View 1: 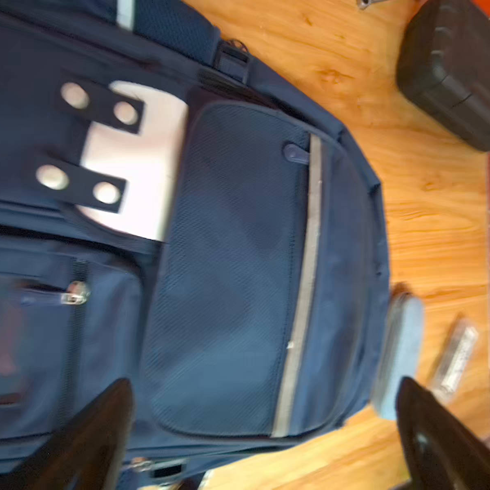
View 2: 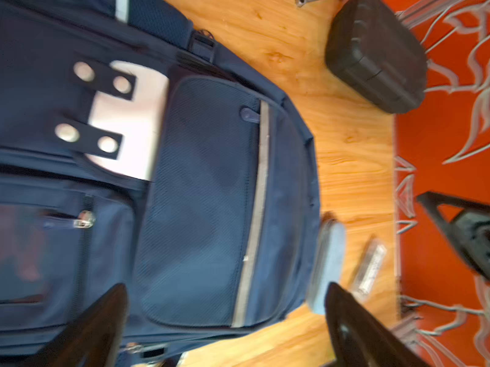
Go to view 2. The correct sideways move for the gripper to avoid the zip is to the right.
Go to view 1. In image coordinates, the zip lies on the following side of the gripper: left.
